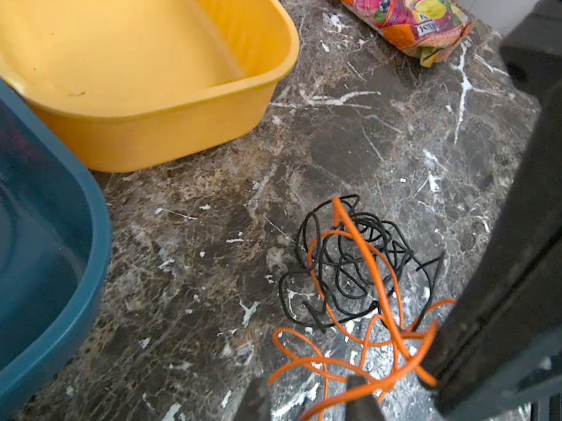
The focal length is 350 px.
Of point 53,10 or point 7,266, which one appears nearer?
point 7,266

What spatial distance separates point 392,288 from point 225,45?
0.711 ft

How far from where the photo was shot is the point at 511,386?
0.261ft

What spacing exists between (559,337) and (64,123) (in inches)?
7.66

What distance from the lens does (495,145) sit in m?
0.336

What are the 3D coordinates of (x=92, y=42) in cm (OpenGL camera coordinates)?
(-13.2, 11.2, -25.6)

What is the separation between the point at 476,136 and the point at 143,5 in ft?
1.052

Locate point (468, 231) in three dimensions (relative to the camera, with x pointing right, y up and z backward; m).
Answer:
(0.152, -0.016, -0.274)

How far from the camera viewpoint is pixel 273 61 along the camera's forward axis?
0.240 meters

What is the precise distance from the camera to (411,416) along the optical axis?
19.9 centimetres

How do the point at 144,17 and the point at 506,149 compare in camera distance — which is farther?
the point at 506,149

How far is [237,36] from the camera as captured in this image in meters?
0.274

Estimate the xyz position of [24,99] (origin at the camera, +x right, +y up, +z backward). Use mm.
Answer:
(-106, 44, -154)

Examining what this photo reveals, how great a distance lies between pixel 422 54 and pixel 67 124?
326 millimetres

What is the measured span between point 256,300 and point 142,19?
0.731ft

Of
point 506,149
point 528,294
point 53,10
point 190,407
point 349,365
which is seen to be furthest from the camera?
point 506,149

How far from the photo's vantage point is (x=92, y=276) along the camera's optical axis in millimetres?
128

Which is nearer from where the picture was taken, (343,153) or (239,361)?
(239,361)

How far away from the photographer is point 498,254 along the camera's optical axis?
3.06 inches

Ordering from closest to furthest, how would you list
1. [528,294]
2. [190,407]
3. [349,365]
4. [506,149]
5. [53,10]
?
[528,294]
[190,407]
[349,365]
[53,10]
[506,149]

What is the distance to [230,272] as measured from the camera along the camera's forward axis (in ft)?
0.689

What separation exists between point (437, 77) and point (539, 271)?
348mm

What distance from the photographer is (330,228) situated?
24.1 centimetres
